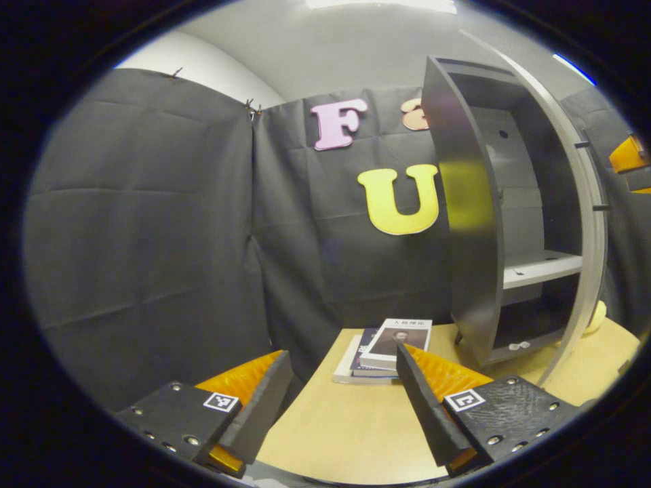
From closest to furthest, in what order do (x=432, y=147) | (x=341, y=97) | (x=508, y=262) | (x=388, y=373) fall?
(x=388, y=373)
(x=508, y=262)
(x=432, y=147)
(x=341, y=97)

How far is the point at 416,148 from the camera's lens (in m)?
0.81

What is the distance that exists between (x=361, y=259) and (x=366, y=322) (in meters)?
0.34

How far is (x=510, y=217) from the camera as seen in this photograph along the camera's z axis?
1.753 ft

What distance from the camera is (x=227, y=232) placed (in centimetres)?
82.2

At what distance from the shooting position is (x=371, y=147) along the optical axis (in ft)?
2.86

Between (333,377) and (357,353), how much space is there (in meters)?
0.12

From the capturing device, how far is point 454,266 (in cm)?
60.7

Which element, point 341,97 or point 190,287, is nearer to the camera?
point 190,287

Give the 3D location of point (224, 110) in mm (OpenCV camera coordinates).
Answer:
(-545, -783, 827)

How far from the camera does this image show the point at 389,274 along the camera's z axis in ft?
2.82

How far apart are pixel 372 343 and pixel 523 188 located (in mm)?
804

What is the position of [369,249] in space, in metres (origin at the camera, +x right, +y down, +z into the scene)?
(0.182, 0.027, 0.875)

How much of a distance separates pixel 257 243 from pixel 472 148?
35.71 inches

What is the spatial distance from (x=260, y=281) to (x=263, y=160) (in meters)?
0.65

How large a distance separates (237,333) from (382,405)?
24.48 inches

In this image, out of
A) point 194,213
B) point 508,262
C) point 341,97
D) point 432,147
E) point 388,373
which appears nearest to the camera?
point 388,373

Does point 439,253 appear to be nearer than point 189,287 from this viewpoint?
No

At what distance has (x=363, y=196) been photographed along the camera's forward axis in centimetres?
87.8

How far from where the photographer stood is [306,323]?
3.139ft

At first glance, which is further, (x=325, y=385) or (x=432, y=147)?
(x=432, y=147)

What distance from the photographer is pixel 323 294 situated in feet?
3.13

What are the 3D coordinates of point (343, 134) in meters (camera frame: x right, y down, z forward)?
(0.075, -0.588, 0.902)
